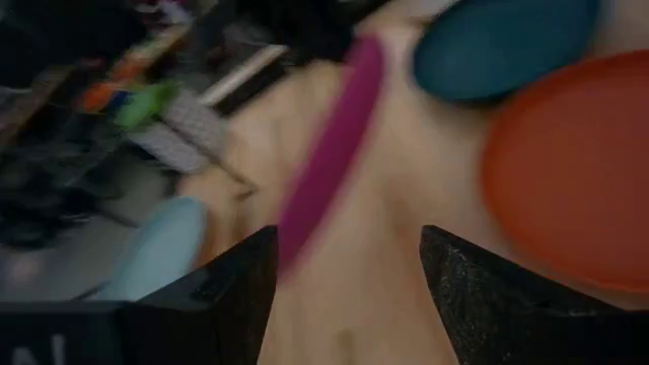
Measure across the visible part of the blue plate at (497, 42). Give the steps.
Real span ≈ 17.4 cm
Edge pixels: (415, 50), (583, 50)
Apparent span = 583 - 415 = 168 px
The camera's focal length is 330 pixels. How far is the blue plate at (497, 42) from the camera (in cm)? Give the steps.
Distance from the camera = focal length · real span / apparent span = 330 · 17.4 / 168 = 34.2 cm
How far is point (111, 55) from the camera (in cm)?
341.0
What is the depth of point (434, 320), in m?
0.257
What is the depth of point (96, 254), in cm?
279.3
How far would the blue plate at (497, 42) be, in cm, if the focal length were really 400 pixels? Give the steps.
Distance from the camera = focal length · real span / apparent span = 400 · 17.4 / 168 = 41.4 cm
